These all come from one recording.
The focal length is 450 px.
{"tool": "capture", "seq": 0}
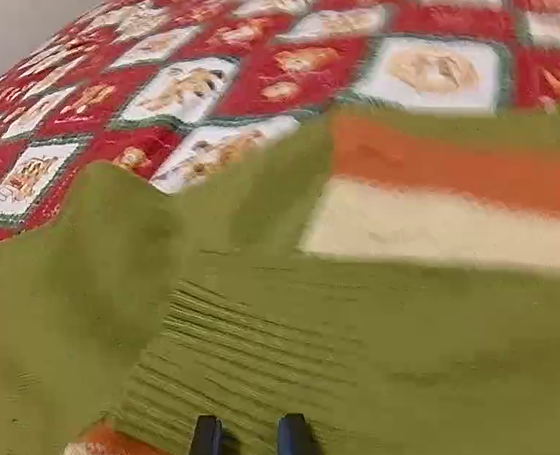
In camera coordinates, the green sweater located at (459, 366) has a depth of 11 cm.
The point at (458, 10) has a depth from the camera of 31 cm.
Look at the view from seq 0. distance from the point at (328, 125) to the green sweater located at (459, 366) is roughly 13 cm
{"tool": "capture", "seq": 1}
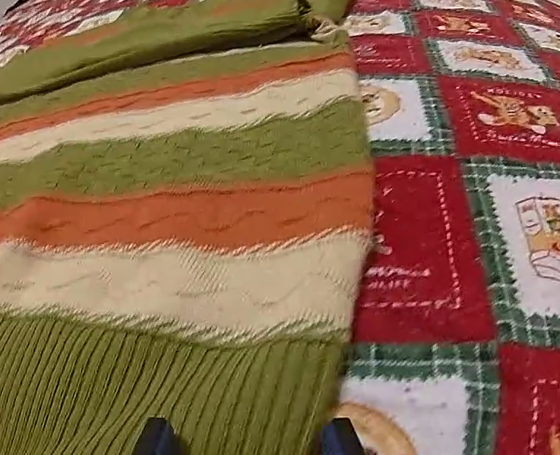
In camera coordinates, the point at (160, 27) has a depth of 40 cm.
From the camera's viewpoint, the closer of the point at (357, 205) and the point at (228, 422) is the point at (228, 422).
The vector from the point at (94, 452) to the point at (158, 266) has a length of 7 cm.
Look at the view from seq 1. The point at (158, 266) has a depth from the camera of 17 cm.
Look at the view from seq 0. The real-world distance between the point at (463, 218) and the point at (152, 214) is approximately 13 cm.
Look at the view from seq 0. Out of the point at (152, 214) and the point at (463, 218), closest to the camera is the point at (463, 218).
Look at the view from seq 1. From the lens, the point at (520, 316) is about 14 cm away.
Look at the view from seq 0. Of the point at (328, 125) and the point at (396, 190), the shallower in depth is the point at (396, 190).
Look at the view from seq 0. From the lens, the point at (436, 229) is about 15 cm away.
